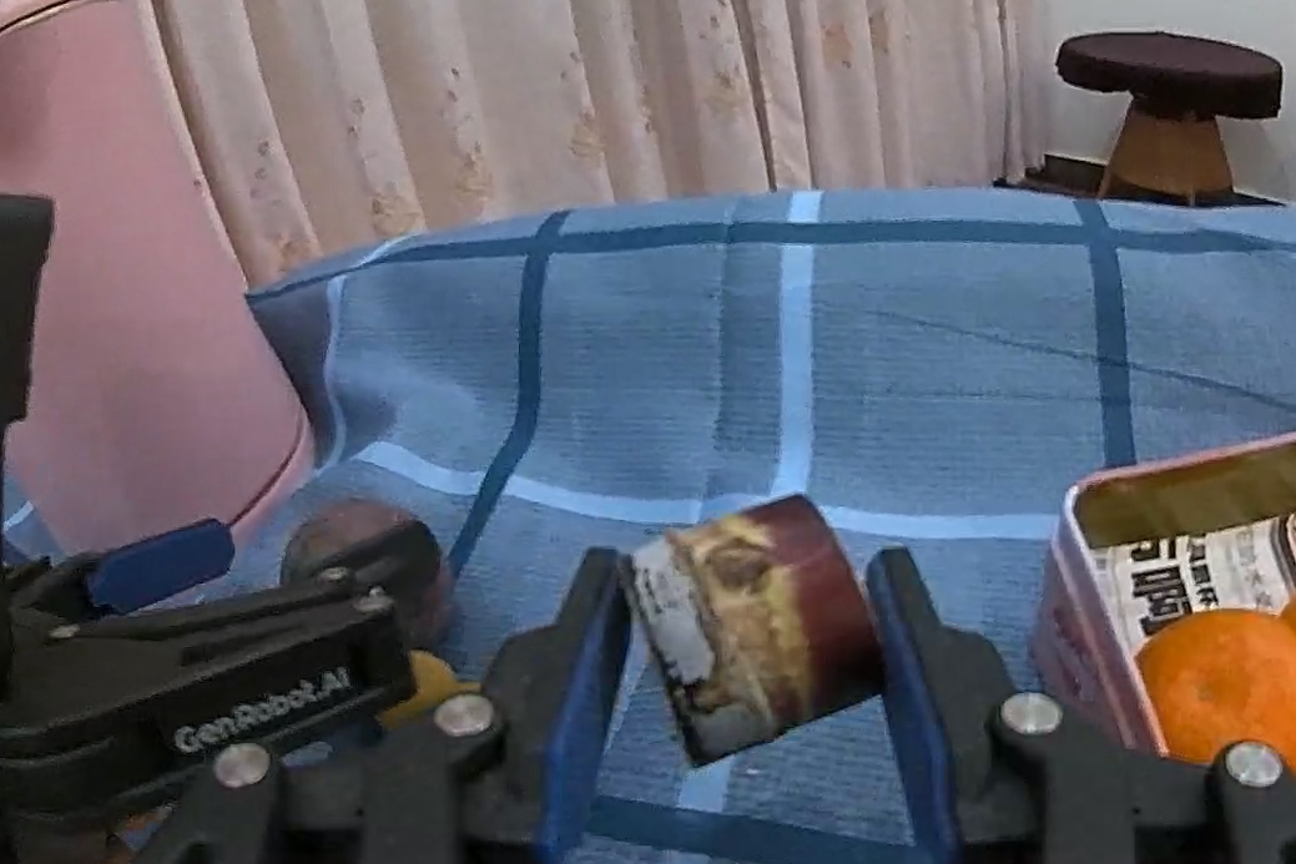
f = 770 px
Question: Which way along the image's horizontal axis does the metal tin at (754, 615) need to go to meet the round fruit at (1225, 677)? Reply with left or right.
Answer: Right

Question: In the wrist camera image, does the round fruit at (1225, 677) need to be moved right or left to be at the cloth at (927, 362)?
Answer: Left

Question: The round fruit at (1225, 677) is fixed. To meet it, should the cloth at (927, 362) go farther from the camera or closer to the camera? Reply with one of those two words.
Answer: Closer

